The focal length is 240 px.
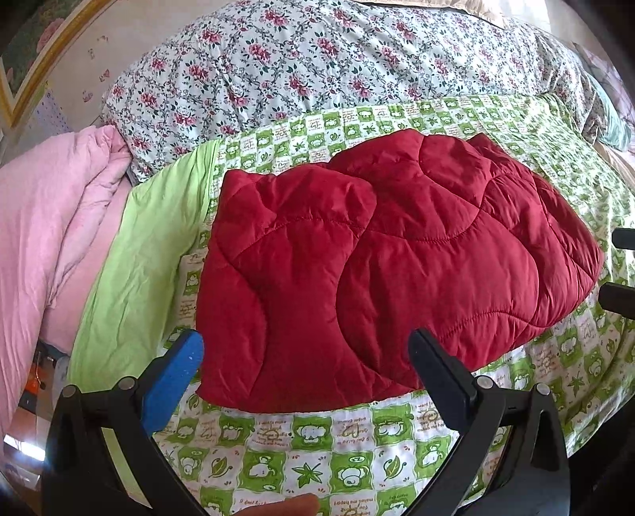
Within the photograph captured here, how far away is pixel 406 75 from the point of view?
1.405 ft

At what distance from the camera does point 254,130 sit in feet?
1.664

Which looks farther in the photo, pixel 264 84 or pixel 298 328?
pixel 264 84

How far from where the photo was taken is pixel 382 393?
173 mm

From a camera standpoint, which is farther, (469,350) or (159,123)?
(159,123)

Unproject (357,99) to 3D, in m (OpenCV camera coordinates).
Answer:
(0.118, -0.383, 0.486)

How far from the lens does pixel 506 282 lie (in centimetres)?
15.6

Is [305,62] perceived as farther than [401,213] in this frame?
Yes

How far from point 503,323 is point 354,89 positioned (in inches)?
21.71

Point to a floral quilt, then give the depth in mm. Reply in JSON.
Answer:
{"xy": [318, 68], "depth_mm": 417}

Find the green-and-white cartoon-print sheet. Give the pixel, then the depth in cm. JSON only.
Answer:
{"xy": [326, 461], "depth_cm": 16.8}

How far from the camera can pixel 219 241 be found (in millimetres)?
269

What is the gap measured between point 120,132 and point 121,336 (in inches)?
19.91

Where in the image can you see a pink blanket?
[52, 222]

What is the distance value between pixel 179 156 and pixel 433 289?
640 millimetres

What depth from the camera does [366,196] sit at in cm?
24.9

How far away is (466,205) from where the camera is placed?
0.664ft

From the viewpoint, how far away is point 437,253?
18.4cm

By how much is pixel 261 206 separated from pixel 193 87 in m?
0.403

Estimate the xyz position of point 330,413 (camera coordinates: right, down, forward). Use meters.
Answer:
(0.023, 0.156, 0.212)
